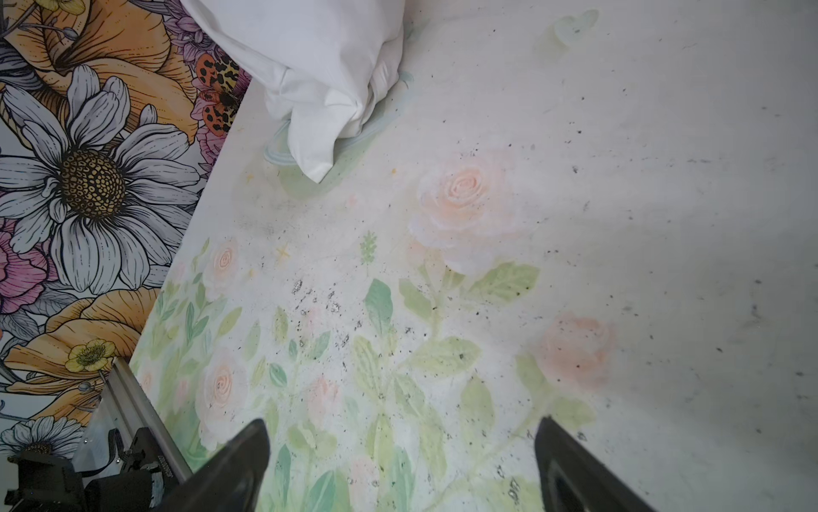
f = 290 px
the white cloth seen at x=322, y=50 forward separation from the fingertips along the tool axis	0.293 m
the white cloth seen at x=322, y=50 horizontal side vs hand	left
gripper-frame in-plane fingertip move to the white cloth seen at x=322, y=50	left: 0.078 m; up: 0.141 m
